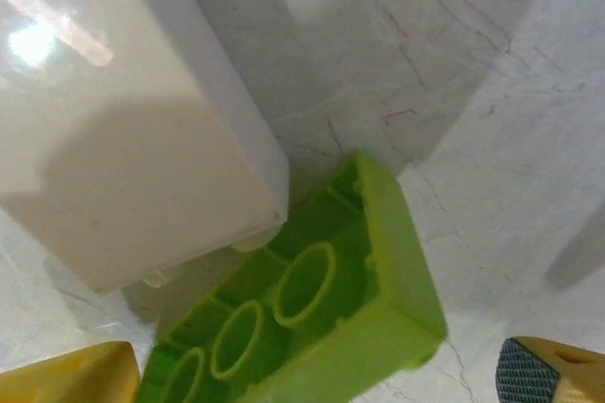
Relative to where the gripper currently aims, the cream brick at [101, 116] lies 0.025 m to the left and 0.059 m up.
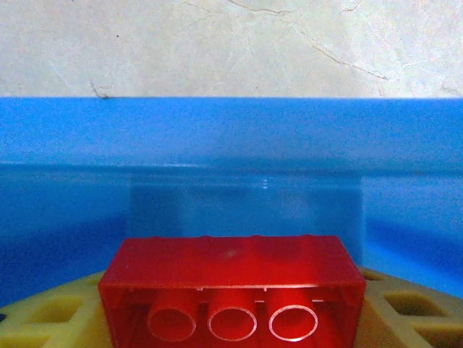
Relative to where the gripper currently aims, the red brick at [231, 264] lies 0.000 m to the left and 0.017 m up.
